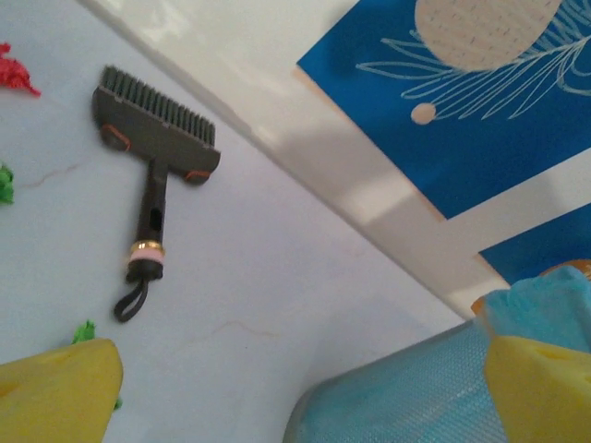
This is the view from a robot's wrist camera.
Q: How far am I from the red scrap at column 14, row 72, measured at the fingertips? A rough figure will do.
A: roughly 0.37m
